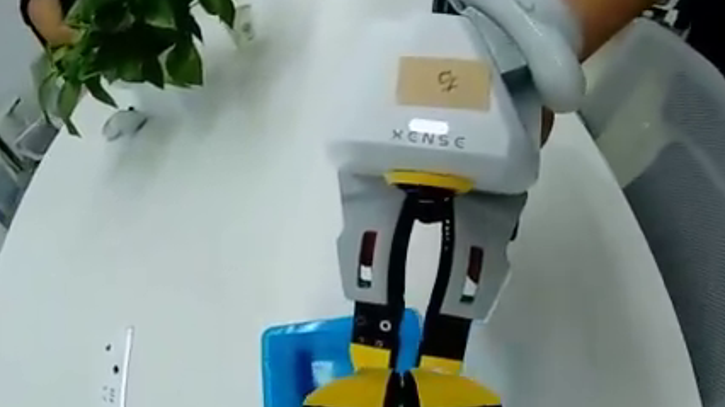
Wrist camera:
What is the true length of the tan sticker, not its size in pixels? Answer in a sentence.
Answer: It's about 2.5 cm long.
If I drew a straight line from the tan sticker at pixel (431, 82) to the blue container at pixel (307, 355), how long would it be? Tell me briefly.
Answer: Close to 26.4 cm.
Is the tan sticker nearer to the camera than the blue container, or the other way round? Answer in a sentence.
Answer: Pretty sure it's the tan sticker.
